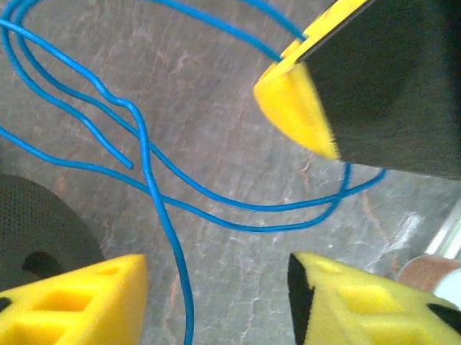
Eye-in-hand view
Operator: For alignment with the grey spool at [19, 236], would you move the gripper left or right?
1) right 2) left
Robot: 2
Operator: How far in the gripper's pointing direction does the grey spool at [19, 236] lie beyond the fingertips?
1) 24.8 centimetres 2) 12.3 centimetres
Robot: 2
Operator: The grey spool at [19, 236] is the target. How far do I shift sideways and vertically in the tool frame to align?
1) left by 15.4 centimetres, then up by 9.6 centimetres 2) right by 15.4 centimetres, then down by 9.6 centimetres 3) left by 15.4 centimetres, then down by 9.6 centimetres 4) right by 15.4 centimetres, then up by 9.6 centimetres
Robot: 3
